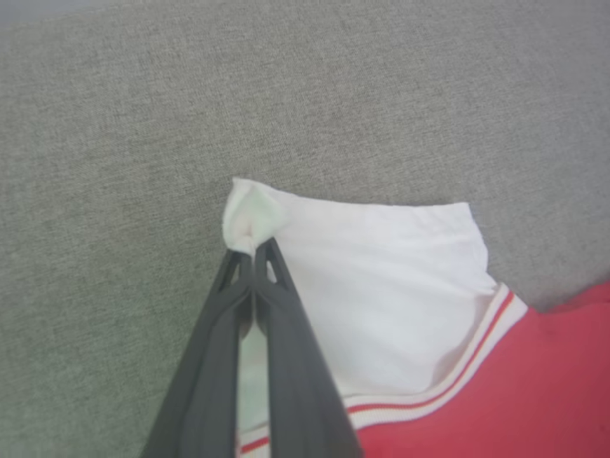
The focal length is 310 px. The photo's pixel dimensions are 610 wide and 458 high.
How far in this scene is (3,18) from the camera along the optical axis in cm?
12.9

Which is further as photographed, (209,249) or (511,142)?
(511,142)

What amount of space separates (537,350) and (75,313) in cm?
22.0

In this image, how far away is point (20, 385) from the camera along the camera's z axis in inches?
4.38

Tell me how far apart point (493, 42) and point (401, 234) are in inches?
5.78

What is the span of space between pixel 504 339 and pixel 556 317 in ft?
0.12

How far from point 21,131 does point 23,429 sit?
0.415 ft

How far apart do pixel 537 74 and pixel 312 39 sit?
5.89 inches

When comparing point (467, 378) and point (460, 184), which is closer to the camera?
point (467, 378)

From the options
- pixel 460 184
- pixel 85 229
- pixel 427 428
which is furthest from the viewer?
pixel 460 184

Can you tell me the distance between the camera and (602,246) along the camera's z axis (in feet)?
0.67

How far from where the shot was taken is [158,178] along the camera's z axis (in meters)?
0.14

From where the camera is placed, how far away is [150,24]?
0.479 feet

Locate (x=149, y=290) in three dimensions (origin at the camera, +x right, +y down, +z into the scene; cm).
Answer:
(-6.7, 2.7, 12.9)

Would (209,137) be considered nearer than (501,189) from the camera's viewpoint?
Yes

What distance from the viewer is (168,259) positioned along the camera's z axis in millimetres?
132

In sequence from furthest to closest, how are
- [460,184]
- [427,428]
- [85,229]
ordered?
[460,184]
[427,428]
[85,229]

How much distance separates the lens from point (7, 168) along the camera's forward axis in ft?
0.39

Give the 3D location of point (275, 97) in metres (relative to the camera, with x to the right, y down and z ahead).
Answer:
(-0.015, -0.067, 0.156)

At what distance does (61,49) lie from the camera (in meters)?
0.13

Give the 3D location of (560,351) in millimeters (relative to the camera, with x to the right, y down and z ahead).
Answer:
(131, 63, 171)

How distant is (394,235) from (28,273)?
164 mm

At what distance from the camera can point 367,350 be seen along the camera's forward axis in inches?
5.69
